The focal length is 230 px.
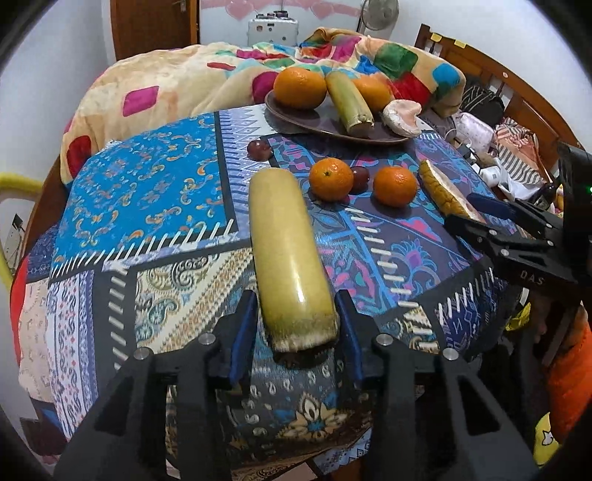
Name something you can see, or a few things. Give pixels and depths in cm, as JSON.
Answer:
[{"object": "patchwork-quilted bed", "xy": [166, 84], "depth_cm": 36.8}]

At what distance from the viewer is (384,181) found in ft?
0.528

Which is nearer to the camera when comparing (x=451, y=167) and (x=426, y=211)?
(x=426, y=211)

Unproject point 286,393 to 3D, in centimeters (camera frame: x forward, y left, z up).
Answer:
(9.4, 0.5, -7.7)

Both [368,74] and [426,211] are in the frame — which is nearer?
[426,211]

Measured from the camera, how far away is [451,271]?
143 millimetres

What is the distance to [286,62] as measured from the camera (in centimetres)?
52.5

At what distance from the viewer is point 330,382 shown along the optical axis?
3.91 inches

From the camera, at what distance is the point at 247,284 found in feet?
0.427

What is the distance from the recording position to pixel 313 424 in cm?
8.6

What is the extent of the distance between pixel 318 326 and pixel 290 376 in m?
0.033

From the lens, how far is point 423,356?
0.067m

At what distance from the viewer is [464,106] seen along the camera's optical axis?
28.29 inches

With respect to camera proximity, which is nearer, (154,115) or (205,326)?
(205,326)

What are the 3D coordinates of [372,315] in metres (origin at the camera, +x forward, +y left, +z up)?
(0.124, -0.044, -0.045)

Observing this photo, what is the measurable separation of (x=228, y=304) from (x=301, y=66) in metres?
0.629

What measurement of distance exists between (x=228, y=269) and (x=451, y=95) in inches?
32.64

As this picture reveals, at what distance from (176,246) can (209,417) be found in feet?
0.395
